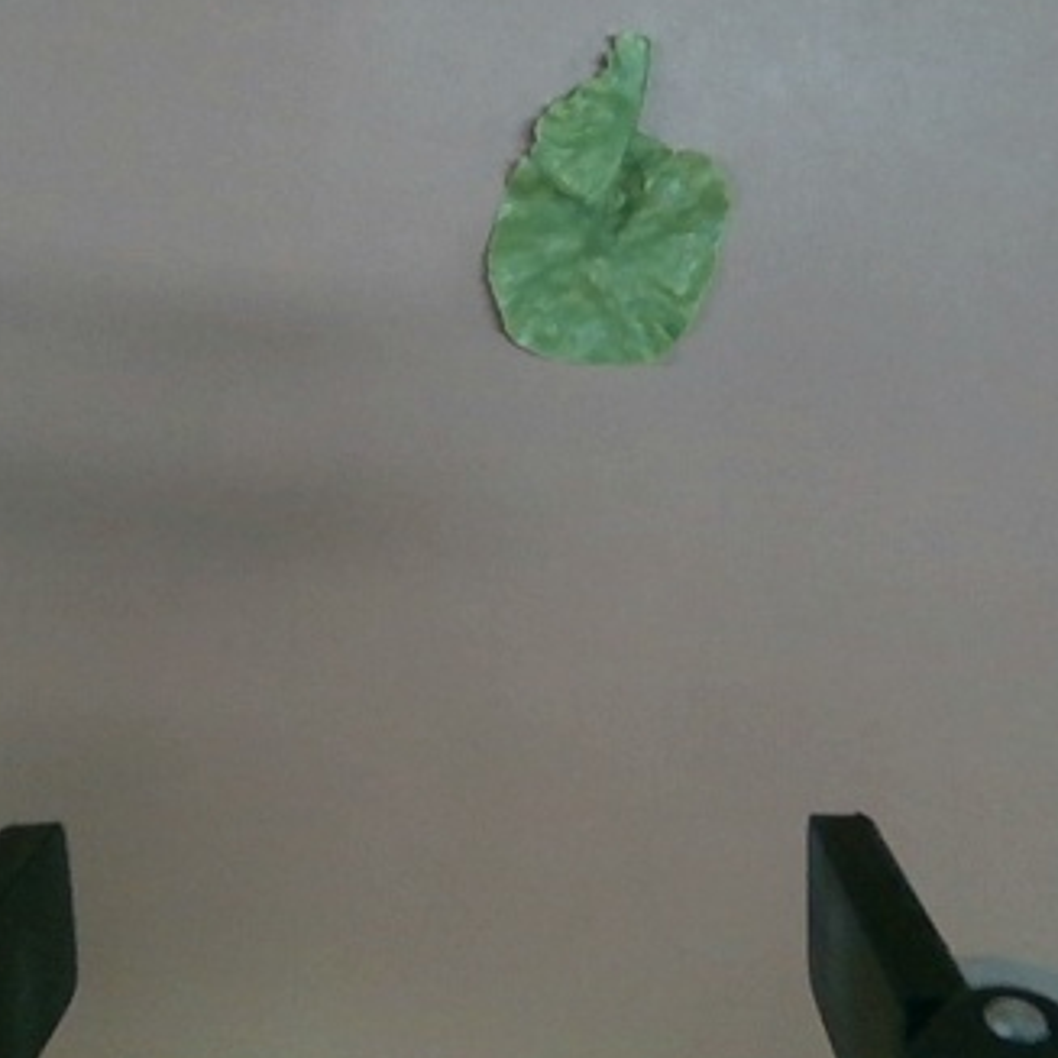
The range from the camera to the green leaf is 56.3 cm.
